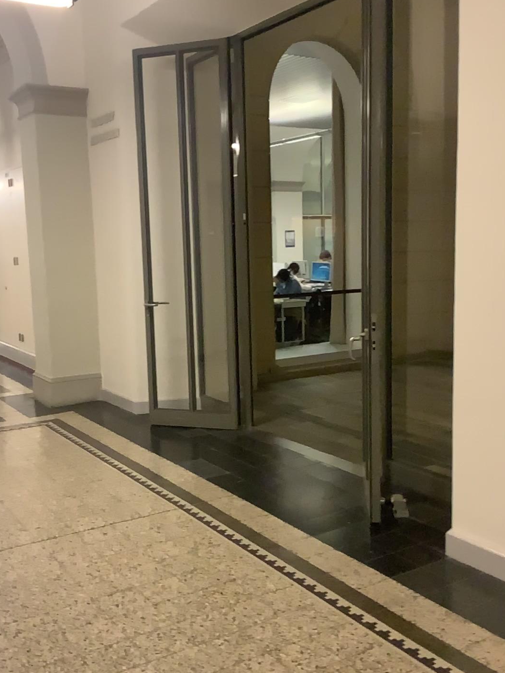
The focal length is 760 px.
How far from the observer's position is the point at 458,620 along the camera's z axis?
3.06m

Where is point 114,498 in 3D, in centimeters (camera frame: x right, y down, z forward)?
(-83, 97, 459)

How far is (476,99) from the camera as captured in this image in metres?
3.32

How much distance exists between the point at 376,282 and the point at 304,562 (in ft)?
6.15

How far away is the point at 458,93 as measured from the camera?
11.1 feet

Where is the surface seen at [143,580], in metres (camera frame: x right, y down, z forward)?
(-0.50, 1.11, 3.49)

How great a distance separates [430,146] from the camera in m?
4.83

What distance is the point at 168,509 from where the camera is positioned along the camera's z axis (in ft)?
14.5

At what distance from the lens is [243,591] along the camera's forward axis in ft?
11.0

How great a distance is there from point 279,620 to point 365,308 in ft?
7.59

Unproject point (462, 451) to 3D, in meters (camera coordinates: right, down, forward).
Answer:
(0.98, 0.54, 3.56)

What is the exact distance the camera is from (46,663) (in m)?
2.82

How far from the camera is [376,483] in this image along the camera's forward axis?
15.5ft

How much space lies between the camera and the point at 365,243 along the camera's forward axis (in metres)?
4.80
